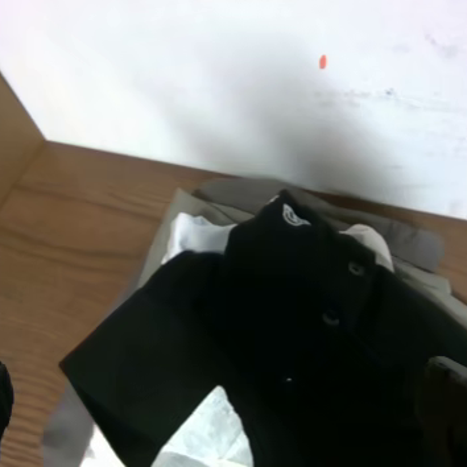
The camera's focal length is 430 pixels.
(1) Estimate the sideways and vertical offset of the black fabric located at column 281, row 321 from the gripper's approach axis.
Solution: 3.9 centimetres right and 8.5 centimetres down
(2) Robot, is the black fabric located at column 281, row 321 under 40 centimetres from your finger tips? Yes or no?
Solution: yes
